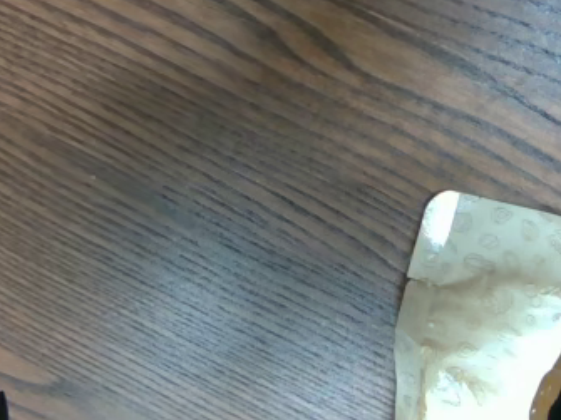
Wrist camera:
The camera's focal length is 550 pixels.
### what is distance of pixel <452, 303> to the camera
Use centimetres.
16 centimetres.

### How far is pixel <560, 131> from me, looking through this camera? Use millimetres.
147 millimetres.

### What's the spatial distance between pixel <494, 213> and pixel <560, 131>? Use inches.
1 inch.

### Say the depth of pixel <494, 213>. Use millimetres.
155 millimetres.

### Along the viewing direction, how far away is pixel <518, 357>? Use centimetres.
15 centimetres.

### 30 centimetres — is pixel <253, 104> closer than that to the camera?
Yes.

